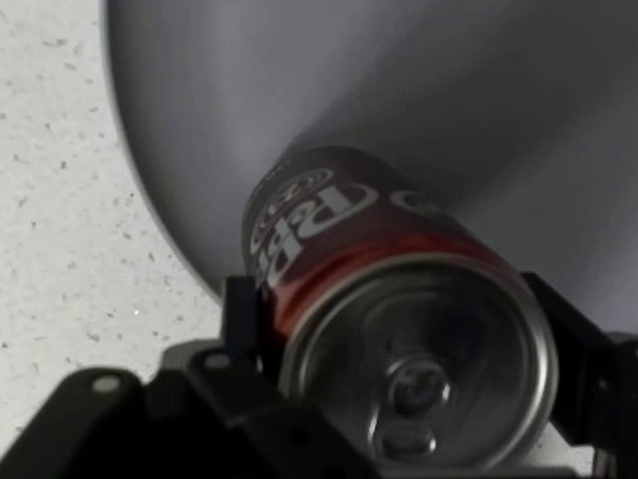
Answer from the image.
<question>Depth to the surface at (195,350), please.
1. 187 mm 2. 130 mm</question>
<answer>2</answer>
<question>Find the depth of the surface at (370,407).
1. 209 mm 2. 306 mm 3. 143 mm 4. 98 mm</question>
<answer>3</answer>
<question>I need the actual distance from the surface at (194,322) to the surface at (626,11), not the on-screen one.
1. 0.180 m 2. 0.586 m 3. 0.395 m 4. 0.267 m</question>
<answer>1</answer>
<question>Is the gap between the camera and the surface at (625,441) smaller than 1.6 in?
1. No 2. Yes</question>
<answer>1</answer>
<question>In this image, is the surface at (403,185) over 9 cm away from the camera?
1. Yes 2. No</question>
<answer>1</answer>
